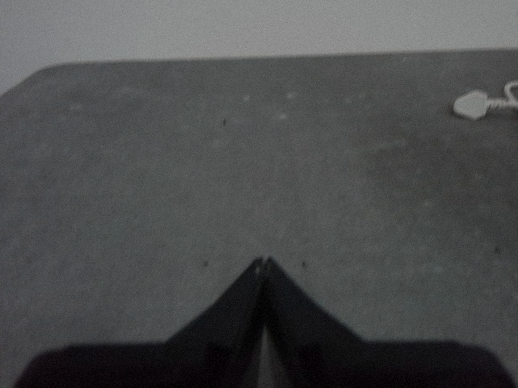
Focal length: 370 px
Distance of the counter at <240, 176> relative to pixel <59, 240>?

16.3 cm

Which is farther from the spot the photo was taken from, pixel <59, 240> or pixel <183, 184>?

pixel <183, 184>

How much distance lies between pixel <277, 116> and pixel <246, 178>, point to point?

14.7 cm

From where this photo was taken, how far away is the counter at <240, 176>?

36.6 cm

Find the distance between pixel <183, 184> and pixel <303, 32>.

45.2 cm

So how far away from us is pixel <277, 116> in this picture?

47.7 cm

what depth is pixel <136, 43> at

67.1 cm

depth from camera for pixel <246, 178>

36.1 cm

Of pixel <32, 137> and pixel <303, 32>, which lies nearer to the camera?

pixel <32, 137>

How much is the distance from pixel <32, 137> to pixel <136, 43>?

30.6 cm

